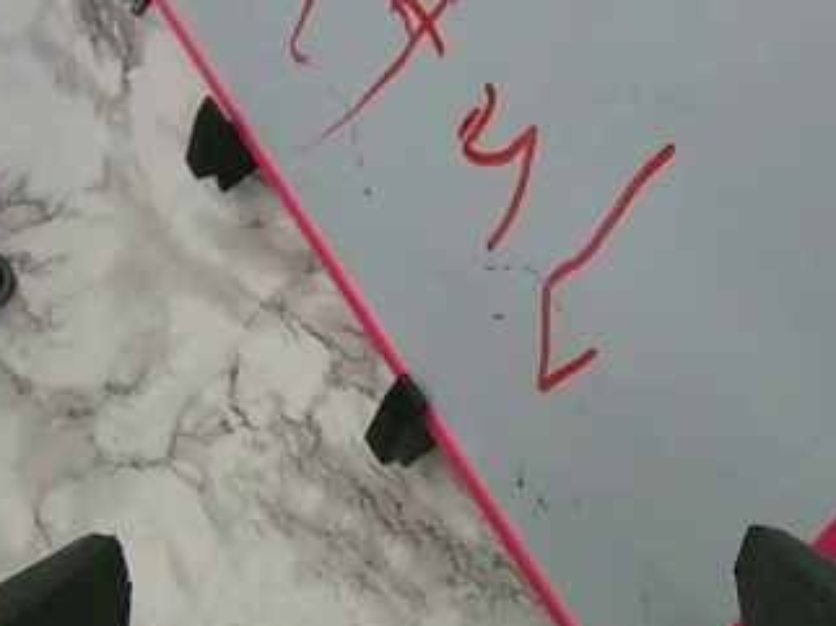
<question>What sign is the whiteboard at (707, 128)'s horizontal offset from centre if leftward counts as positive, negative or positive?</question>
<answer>Negative</answer>
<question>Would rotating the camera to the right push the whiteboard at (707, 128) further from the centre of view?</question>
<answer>No</answer>
